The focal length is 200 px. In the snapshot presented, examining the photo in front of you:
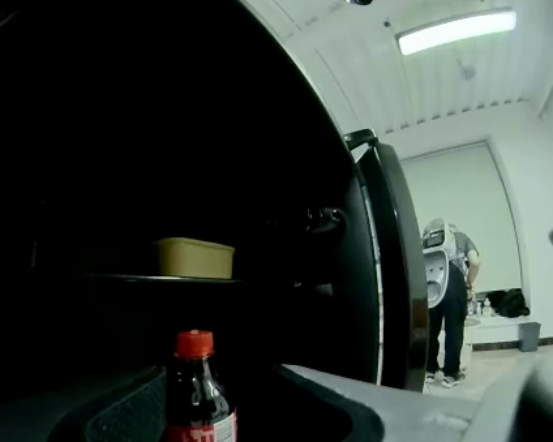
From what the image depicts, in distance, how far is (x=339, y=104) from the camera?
241.6cm

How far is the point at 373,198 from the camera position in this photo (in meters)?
0.264

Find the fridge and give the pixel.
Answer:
[384,274]

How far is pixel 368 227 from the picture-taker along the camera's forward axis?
0.236 metres

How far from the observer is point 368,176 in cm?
27.4

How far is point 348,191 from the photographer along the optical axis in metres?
0.252

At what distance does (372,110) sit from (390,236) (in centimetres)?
291.9

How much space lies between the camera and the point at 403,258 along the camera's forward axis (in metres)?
0.216

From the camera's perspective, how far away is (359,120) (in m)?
2.681

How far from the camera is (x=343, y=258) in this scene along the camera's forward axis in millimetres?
235

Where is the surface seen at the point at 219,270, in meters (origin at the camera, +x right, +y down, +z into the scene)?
(-0.065, 0.057, 0.218)

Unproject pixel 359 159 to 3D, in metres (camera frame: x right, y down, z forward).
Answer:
(0.118, -0.088, 0.286)

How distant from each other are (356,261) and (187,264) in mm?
189

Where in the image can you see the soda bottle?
(196,416)
